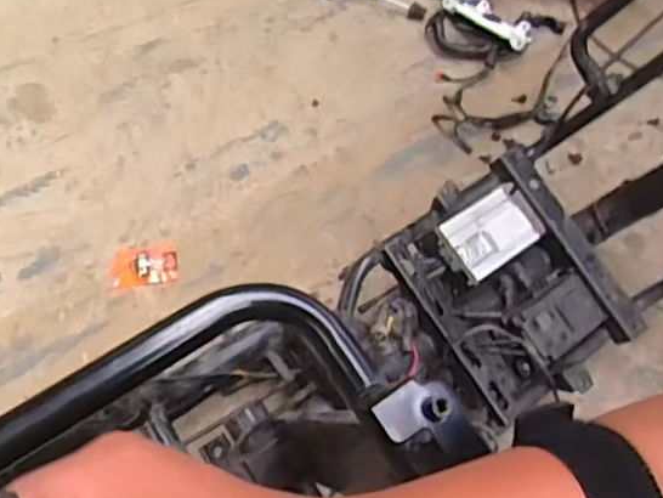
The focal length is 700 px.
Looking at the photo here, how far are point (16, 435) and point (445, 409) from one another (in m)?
0.165

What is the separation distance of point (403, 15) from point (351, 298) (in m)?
0.551

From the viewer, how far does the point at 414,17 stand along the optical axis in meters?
1.064

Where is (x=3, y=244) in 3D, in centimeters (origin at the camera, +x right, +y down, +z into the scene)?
(-39.3, -0.5, 81.1)

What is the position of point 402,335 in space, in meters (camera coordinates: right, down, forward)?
(0.069, 0.085, 0.693)

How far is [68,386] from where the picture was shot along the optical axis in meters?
0.264

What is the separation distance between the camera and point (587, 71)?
725 millimetres

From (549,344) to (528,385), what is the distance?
4.8cm

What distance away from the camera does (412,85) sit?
3.297 ft

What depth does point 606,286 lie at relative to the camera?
2.525 feet

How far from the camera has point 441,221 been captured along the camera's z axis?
0.741 m

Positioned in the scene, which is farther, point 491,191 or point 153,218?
point 153,218

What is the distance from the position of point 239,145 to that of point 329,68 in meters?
0.194

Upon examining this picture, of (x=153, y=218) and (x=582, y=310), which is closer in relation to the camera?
(x=582, y=310)

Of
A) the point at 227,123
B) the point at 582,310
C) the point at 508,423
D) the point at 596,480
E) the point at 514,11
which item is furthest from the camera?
the point at 514,11

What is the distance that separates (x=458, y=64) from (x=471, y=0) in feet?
0.384

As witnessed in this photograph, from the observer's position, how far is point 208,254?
822mm

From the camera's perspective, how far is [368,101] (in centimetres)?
98.7

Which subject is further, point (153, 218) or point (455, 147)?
point (455, 147)

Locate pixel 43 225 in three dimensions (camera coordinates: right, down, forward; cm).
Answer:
(-35.1, -2.9, 83.0)

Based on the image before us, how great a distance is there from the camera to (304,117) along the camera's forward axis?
37.62 inches

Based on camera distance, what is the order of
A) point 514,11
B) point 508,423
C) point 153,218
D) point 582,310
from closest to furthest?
point 508,423, point 582,310, point 153,218, point 514,11

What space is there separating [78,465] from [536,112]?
2.969ft
